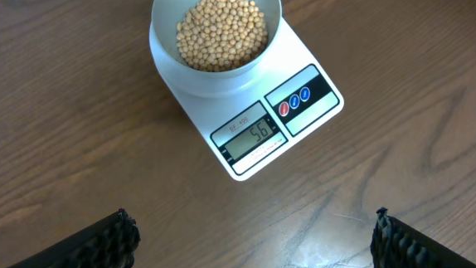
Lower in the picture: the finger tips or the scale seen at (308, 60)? The finger tips.
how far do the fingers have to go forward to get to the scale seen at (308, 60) About 238 mm.
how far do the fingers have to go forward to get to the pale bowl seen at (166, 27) About 211 mm.
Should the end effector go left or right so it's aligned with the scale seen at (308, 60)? Right.
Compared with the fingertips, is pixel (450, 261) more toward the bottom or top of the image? Bottom.
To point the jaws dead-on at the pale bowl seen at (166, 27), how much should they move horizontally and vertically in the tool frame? Left 88 mm, then up 51 mm.
